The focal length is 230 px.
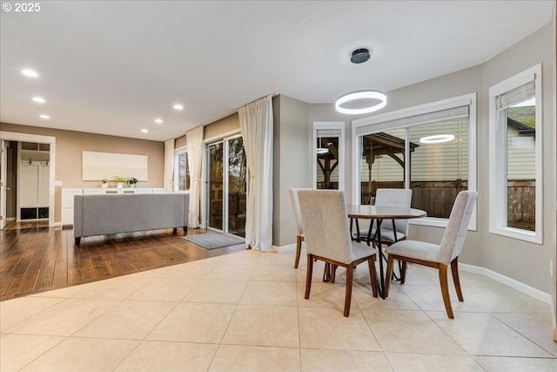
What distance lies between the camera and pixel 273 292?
223 cm

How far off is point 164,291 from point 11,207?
714 cm

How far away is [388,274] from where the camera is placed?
2.10 meters

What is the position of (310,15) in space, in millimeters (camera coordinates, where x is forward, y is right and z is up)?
(1938, 263, 1415)

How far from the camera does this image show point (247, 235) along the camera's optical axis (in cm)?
389

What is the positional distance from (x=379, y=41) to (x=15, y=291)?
4176 millimetres

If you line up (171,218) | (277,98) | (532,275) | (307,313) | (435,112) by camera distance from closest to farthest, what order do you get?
(307,313) < (532,275) < (435,112) < (277,98) < (171,218)

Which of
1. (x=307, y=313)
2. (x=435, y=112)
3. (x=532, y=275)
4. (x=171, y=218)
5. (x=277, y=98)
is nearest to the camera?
(x=307, y=313)

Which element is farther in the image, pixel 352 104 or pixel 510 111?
pixel 352 104

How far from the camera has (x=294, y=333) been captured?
1601mm

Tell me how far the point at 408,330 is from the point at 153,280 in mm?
2373

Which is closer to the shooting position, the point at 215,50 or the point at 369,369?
the point at 369,369

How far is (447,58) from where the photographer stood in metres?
2.60

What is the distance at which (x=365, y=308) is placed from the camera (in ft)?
6.33

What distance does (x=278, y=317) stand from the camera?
1.79m

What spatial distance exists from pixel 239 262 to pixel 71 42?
2980 millimetres

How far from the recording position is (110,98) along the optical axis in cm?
383

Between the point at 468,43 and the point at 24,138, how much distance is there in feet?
27.3

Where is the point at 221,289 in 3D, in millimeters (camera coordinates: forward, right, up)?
(2279, -556, -1010)

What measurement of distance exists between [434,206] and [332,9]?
2.76 metres

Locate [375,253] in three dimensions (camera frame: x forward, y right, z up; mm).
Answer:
(2059, 855, -598)

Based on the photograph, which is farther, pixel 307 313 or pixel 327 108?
pixel 327 108

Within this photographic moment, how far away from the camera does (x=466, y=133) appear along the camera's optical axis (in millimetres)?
2887
